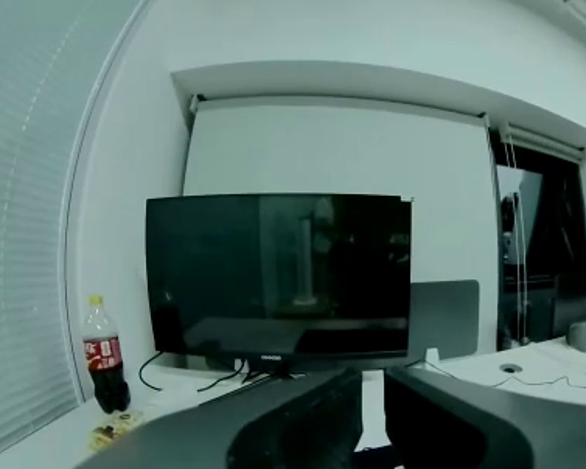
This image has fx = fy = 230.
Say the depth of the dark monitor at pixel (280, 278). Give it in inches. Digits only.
19.9
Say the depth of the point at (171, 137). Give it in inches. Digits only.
37.5
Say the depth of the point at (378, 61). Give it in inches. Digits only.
29.2
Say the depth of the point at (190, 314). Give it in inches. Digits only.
21.6
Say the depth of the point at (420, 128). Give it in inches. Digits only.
33.0
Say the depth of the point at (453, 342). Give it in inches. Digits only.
20.6
